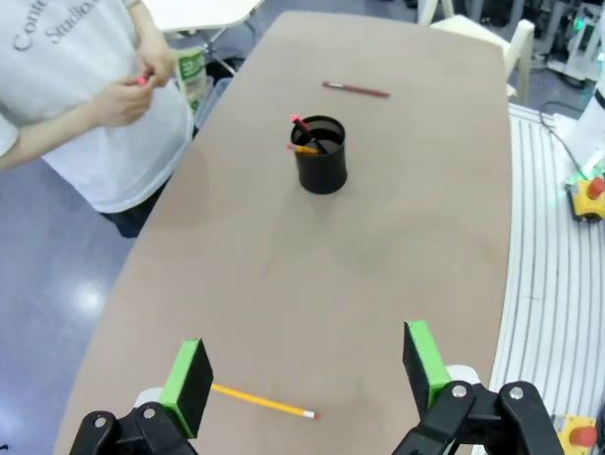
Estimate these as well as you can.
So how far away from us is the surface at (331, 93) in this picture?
0.702 meters

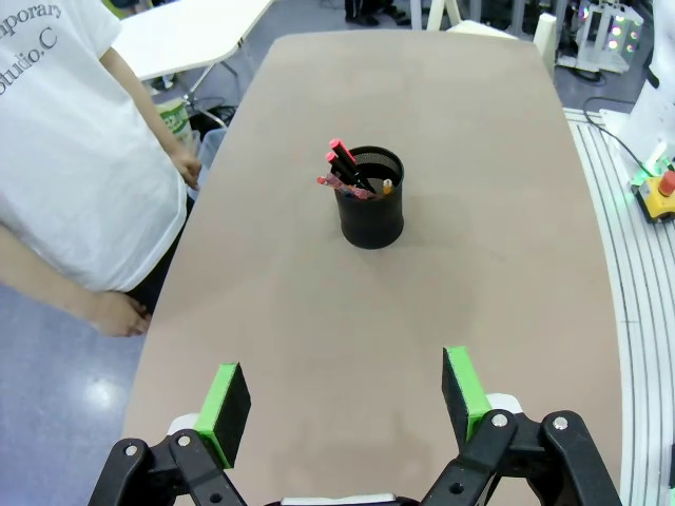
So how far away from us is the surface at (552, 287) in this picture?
0.423 meters

